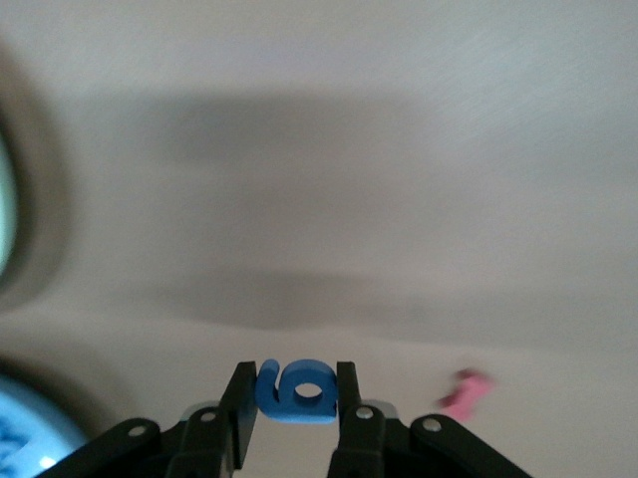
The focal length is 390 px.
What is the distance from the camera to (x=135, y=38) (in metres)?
0.189

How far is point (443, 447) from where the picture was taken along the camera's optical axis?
0.322ft

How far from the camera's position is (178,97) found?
196 mm

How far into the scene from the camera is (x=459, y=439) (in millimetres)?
101

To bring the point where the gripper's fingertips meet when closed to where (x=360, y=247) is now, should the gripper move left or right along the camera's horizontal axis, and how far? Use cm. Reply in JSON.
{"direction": "right", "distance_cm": 3.2}

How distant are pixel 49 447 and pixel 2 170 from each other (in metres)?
0.198

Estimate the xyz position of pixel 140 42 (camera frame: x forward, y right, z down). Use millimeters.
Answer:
(189, -90, -98)

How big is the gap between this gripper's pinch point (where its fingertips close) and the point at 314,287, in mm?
68

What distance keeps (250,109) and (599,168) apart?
174mm

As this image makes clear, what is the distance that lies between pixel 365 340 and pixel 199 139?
0.147m

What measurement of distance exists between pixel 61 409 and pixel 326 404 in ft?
0.773

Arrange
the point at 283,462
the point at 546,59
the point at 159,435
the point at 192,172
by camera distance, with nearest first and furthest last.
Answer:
the point at 159,435, the point at 546,59, the point at 192,172, the point at 283,462

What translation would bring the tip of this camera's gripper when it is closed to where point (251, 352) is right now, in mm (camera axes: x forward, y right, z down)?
(78, -33, 10)

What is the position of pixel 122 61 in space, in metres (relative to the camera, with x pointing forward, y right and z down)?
(0.193, -0.101, -0.091)

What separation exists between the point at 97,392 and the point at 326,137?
23.6cm

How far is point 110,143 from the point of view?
0.208m

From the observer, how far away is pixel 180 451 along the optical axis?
0.094 meters

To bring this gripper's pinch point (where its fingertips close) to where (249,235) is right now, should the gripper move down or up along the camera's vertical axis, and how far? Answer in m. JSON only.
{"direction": "up", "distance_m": 0.063}

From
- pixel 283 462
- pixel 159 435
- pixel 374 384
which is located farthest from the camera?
pixel 283 462

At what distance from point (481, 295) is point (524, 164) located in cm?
7.3

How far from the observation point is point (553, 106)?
179mm

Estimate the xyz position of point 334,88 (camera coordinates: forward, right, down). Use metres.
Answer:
(0.187, 0.006, -0.074)

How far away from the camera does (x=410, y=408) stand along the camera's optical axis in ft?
0.798

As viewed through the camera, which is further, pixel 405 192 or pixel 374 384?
pixel 374 384

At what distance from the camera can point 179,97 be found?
19.6cm

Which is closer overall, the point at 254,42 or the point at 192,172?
the point at 254,42
